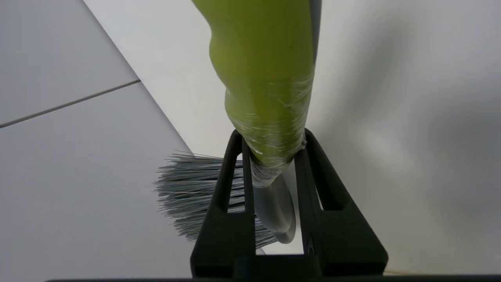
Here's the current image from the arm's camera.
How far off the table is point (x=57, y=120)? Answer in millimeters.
112 mm
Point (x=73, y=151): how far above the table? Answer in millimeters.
118 mm
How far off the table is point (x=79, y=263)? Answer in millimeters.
169 mm
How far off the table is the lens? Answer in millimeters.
148 mm
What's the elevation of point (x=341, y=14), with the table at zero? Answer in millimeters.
0 mm
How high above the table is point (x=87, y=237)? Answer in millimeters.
152 mm
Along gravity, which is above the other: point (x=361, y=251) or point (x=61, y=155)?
point (x=61, y=155)
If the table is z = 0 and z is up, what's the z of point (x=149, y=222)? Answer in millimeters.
96 mm
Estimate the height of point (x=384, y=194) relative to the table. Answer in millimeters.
0 mm
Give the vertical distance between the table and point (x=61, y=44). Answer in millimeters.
60 mm
